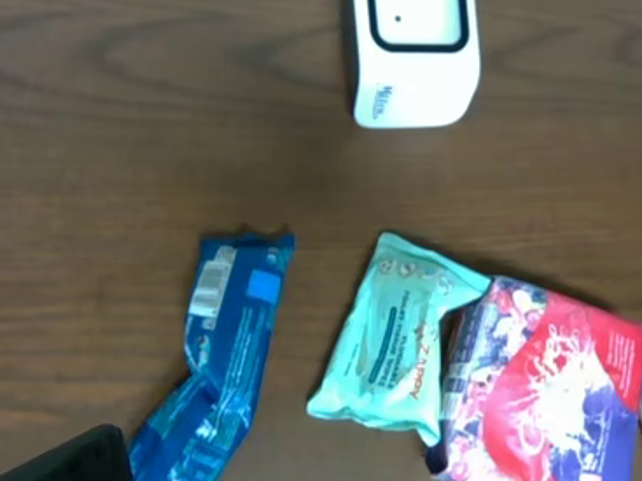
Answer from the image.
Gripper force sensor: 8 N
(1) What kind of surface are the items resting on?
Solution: They are resting on a dark brown surface with a wood grain.
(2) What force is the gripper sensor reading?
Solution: The gripper force sensor reads 8 N.
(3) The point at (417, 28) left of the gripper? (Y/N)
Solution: N
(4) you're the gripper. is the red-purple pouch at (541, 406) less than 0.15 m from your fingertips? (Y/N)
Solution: N
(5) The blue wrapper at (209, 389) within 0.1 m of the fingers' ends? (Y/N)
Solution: N
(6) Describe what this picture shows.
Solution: Several colorful packages and a white object with a dark-outlined panel lie on a brown wood-grain surface, with a dark shape at the lower left edge.
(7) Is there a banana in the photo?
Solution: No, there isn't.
